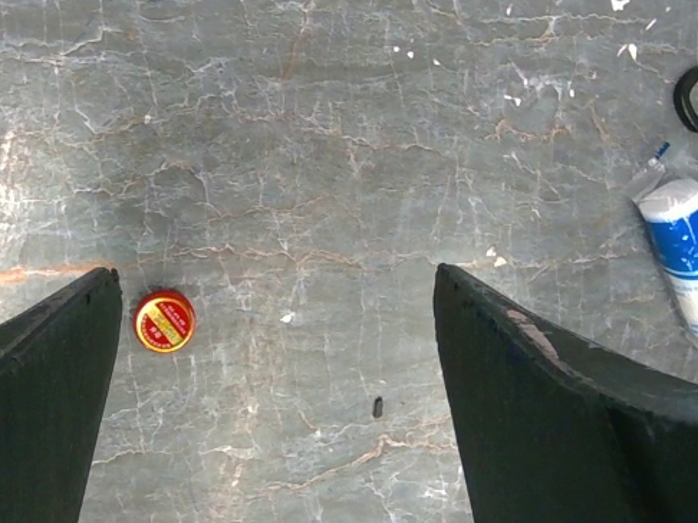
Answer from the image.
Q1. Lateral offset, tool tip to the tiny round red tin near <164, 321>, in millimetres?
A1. It's 47 millimetres to the left.

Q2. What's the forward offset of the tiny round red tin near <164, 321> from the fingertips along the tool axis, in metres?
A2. 0.047 metres or so.

